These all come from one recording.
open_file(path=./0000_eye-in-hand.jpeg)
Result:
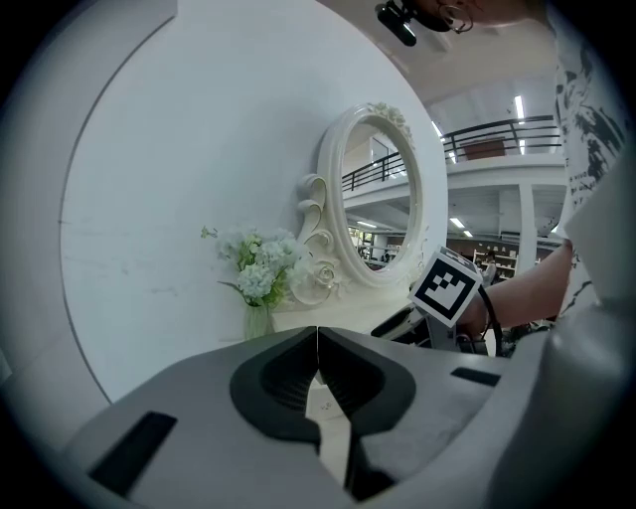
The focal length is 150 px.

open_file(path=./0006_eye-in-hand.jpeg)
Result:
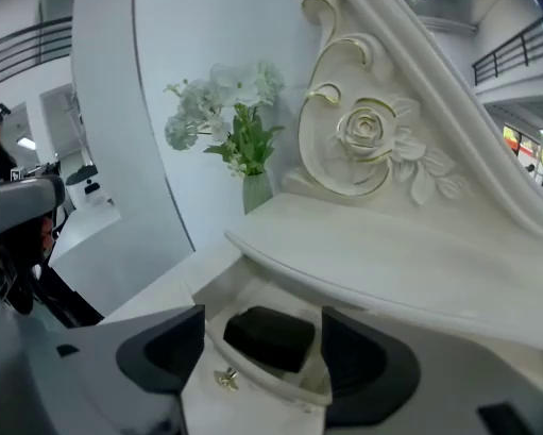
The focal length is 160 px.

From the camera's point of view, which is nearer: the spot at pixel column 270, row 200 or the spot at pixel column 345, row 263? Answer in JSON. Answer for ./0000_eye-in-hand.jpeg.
{"result": "spot at pixel column 270, row 200"}
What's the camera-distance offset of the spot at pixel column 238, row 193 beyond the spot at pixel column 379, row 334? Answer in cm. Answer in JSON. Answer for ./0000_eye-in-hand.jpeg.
{"result_cm": 7.5}
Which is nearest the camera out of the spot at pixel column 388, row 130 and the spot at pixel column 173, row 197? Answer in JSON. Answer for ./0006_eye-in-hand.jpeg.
{"result": "spot at pixel column 388, row 130"}
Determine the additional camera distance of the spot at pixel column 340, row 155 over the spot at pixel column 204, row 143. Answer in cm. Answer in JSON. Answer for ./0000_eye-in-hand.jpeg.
{"result_cm": 9.9}
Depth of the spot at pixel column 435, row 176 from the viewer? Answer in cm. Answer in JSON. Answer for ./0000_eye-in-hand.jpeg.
{"result_cm": 73.2}
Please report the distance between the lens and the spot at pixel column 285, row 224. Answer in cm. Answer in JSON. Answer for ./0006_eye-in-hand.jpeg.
{"result_cm": 18.6}
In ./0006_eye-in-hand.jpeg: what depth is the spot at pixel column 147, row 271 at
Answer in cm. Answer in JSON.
{"result_cm": 62.6}
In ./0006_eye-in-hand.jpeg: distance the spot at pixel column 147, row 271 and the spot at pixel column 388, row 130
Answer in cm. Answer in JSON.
{"result_cm": 94.0}
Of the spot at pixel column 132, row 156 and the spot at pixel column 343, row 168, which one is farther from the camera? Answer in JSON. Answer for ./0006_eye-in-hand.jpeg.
{"result": "spot at pixel column 132, row 156"}
